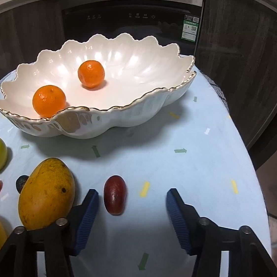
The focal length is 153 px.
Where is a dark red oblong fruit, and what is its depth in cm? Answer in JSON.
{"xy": [114, 198], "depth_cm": 11.6}
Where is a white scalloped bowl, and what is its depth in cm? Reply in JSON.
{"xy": [91, 130], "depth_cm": 11.9}
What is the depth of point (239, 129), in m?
0.460
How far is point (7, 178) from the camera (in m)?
0.134
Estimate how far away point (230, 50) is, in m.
0.290
